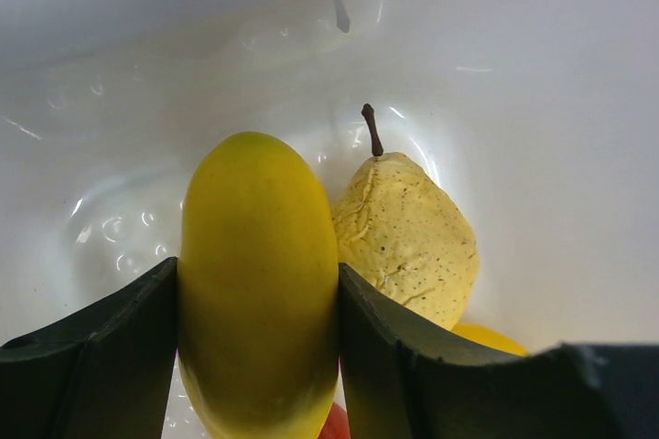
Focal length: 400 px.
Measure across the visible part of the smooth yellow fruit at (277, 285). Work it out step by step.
Actual size ≈ 4.9 cm
Edges: (178, 285), (337, 285)
Apparent size = 337 - 178 = 159 px
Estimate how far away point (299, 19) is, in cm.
18.7
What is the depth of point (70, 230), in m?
0.184
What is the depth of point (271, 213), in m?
0.114
